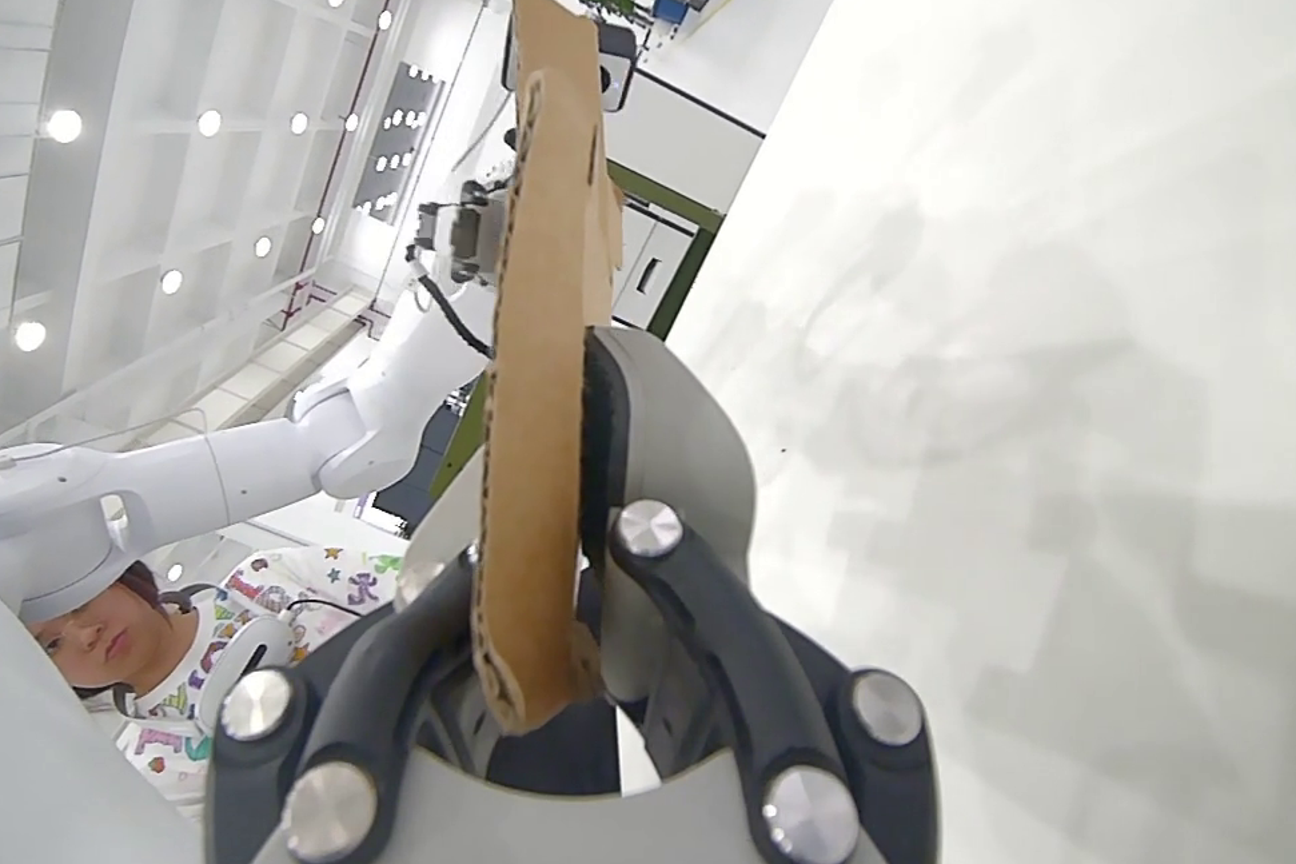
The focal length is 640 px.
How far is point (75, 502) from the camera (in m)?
0.476
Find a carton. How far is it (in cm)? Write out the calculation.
Position in the image: (541, 294)
Edges: (528, 729), (570, 12)
Size in the image = sqrt((570 - 528)^2 + (729 - 12)^2) = 718 px
Actual size: about 11.1 cm
Distance = focal length * actual size / size in the image = 640 * 11.1 / 718 = 9.9 cm
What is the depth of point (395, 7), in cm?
623.4
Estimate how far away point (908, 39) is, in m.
0.428
